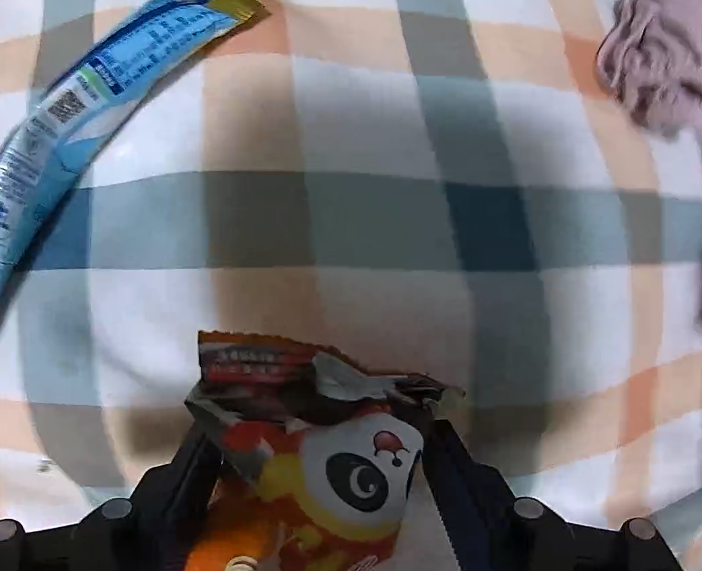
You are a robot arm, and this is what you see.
Query: Camera distance of pixel (452, 357) (mm)? Tell me briefly.
Result: Looks like 112 millimeters.
Query: Please compute the straight-line distance between pixel (453, 411) and pixel (290, 211). Answer in mm. Tell me briefly.
Result: ~71 millimeters
Query: Estimate how far from the lens pixel (488, 450) is. Answer in mm. Tell me briefly.
Result: Close to 114 millimeters.
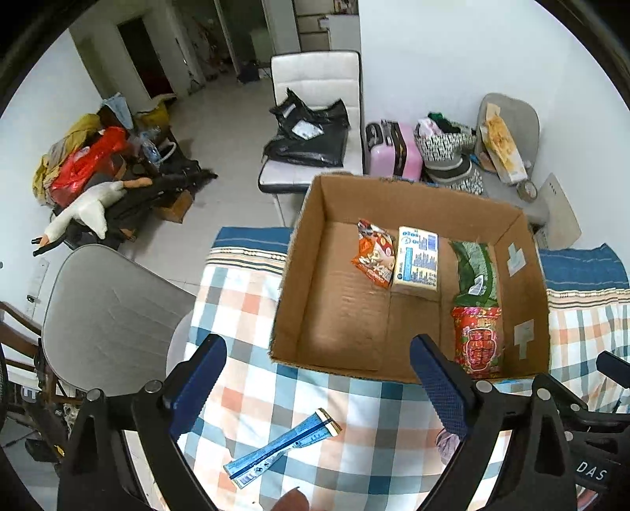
Query: Camera distance of pixel (223, 79) (mm)? Tell me briefly.
Result: Looks like 2920 millimeters.
Query: Please compute the straight-line distance between pixel (296, 177) and pixel (257, 99). Answer in mm. Tell me briefly.
Result: ~2129 millimeters
Query: Estimate how far from the lens pixel (296, 177) is. Answer in mm. Tell me briefly.
Result: Close to 893 millimeters.
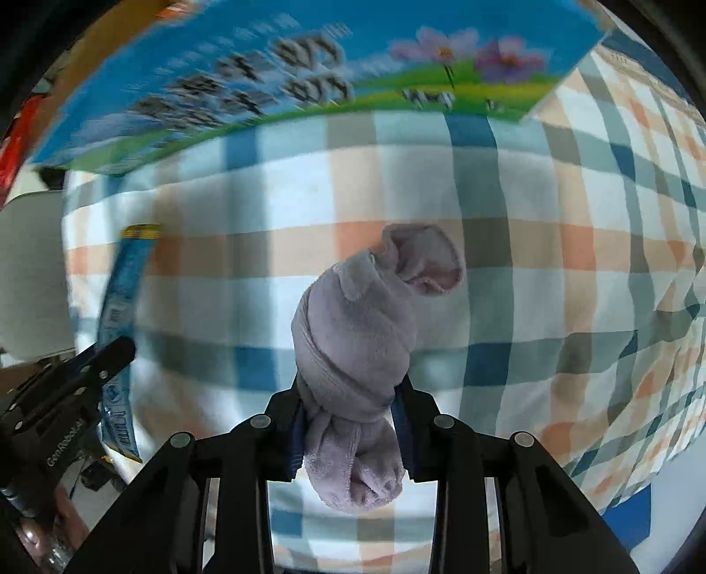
Query: Camera distance of pixel (212, 413) (mm)? Tell me briefly.
Result: Looks like 167 millimeters.
Query: Please compute the straight-line distance between pixel (219, 224) and pixel (143, 282). Answer in mm. Tell me briefly.
Result: ~85 millimeters
Query: Estimate how far from the lens pixel (219, 224) is. Answer in mm. Tell me briefly.
Result: Close to 147 millimeters.
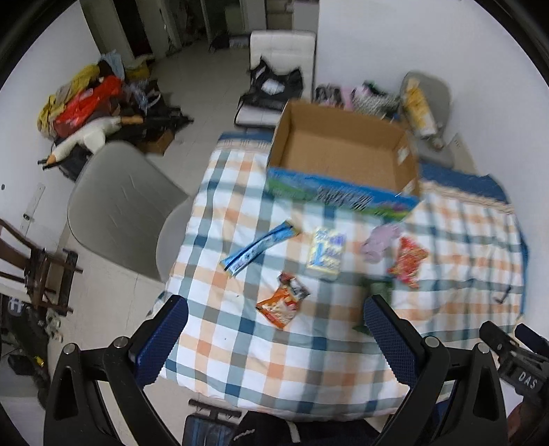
Query: Camera distance of pixel (176, 130) (mm)? Tell me briefly.
Result: Looks like 1659 millimeters.
Query: Please compute the straight-line distance between pixel (91, 221) and pixel (117, 148). Answer in mm. Tell me briefly.
Result: ~243 millimeters
Query: Estimate how far from the lens pixel (309, 64) is. Answer in mm. Tell me briefly.
Result: Close to 995 millimeters.
